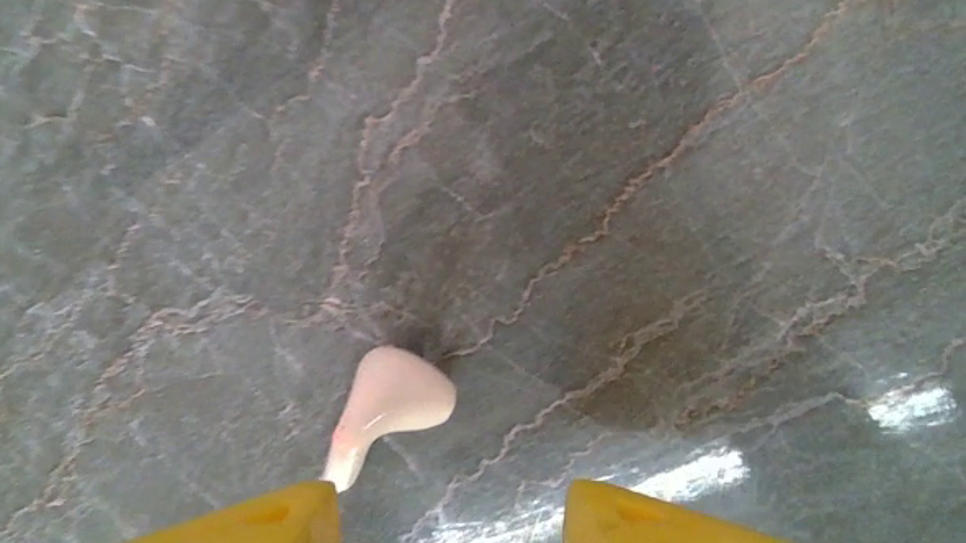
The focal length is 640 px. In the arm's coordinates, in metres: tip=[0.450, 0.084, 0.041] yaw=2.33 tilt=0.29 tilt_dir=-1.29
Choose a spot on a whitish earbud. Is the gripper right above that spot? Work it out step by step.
Whitish earbud: at (391, 399)
Where the gripper would land: (478, 441)
Error right in the picture ≈ -0.012 m
Error up in the picture ≈ 0.012 m
Picture right, in the arm's axes = (cos(yaw), sin(yaw)) = (cos(2.33), sin(2.33)) = (-0.688, 0.725)
Picture up, in the arm's axes = (-sin(yaw), cos(yaw)) = (-0.725, -0.688)
Move = error right * picture right + error up * picture up = -0.012 * (-0.688, 0.725) + 0.012 * (-0.725, -0.688) = (0.000, -0.017) m
Goal = tip + move = (0.450, 0.084) + (0.000, -0.017) = (0.450, 0.067) m
Distance to move = sqrt(0.000^2 + (-0.017)^2) = 0.017 m
Lined up (within 0.02 m)? 0.017 < 0.02, so yes
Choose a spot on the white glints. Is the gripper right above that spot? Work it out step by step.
White glints: at (912, 404)
Where the gripper would land: (478, 441)
Error right in the picture ≈ 0.063 m
Error up in the picture ≈ 0.014 m
Picture right, in the arm's axes = (cos(yaw), sin(yaw)) = (cos(2.33), sin(2.33)) = (-0.688, 0.725)
Picture up, in the arm's axes = (-sin(yaw), cos(yaw)) = (-0.725, -0.688)
Move = error right * picture right + error up * picture up = 0.063 * (-0.688, 0.725) + 0.014 * (-0.725, -0.688) = (-0.053, 0.036) m
Goal = tip + move = (0.450, 0.084) + (-0.053, 0.036) = (0.397, 0.120) m
Distance to move = sqrt((-0.053)^2 + 0.036^2) = 0.064 m
Lined up (within 0.02 m)? 0.064 >= 0.02, so no
